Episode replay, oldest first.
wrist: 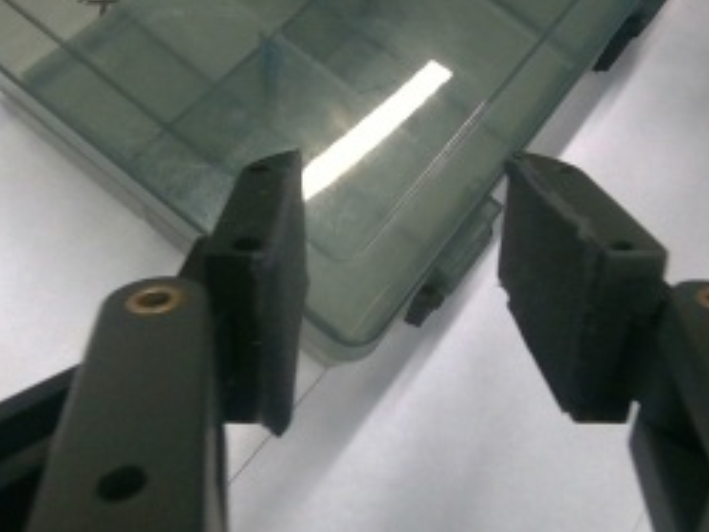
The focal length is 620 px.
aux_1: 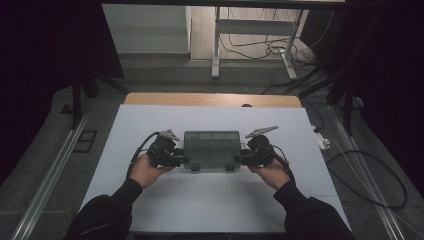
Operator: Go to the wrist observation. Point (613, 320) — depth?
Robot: 85 millimetres.
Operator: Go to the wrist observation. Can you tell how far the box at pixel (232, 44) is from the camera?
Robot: 156 millimetres.
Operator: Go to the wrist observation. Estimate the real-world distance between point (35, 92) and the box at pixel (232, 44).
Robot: 47 millimetres.
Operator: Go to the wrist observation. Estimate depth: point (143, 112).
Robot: 145 millimetres.
